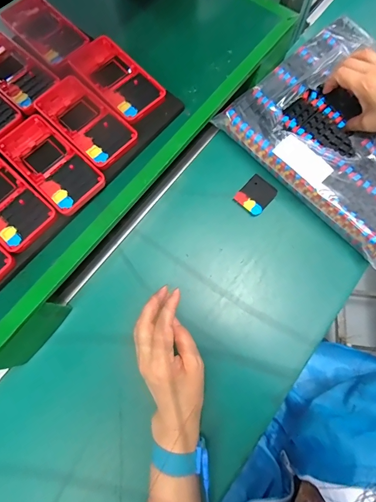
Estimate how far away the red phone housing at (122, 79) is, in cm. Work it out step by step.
Edge pixels: (81, 47), (151, 111)
True span: about 11.8 cm
Span in the image = sqrt((151 - 81)^2 + (111 - 47)^2) = 95 px
Focal length: about 310 px
Distance = focal length * true span / span in the image = 310 * 11.8 / 95 = 38.5 cm
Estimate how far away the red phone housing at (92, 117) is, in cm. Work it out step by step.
Edge pixels: (51, 87), (123, 154)
True span: about 11.6 cm
Span in the image = sqrt((123 - 51)^2 + (154 - 87)^2) = 98 px
Distance = focal length * true span / span in the image = 310 * 11.6 / 98 = 36.7 cm
